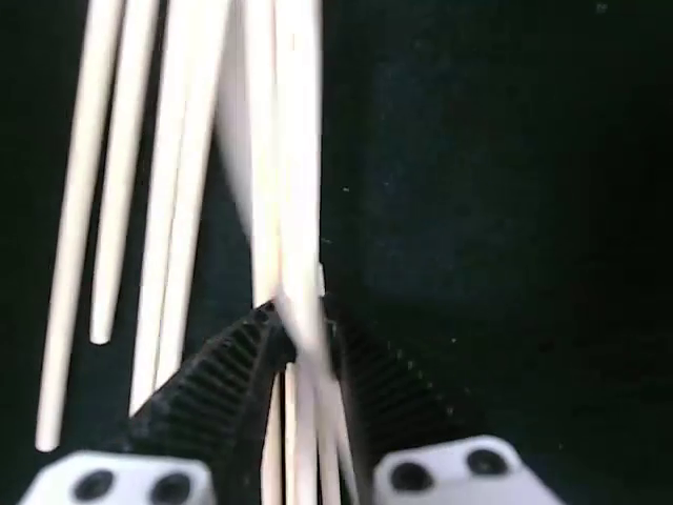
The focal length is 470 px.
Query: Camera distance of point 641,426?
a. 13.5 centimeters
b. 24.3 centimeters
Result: a
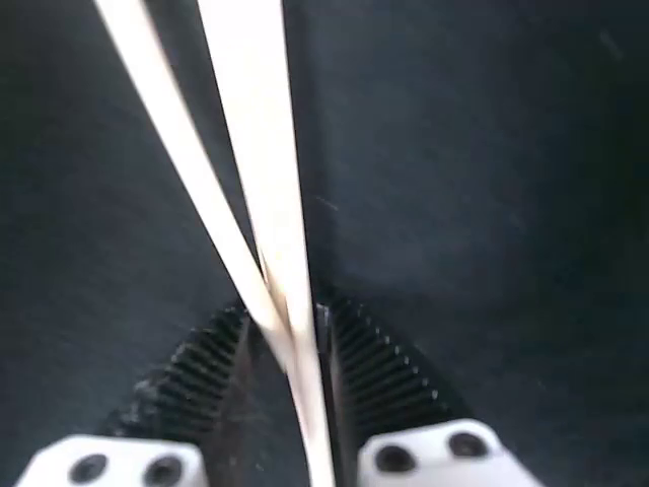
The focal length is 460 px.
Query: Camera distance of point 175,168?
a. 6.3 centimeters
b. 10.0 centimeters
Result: b
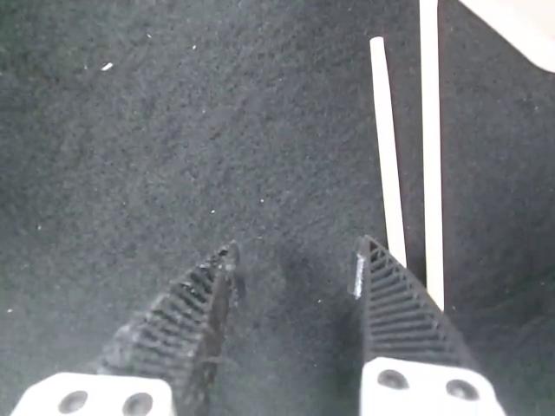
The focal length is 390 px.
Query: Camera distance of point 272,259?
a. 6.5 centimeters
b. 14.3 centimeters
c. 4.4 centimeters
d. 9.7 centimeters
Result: b
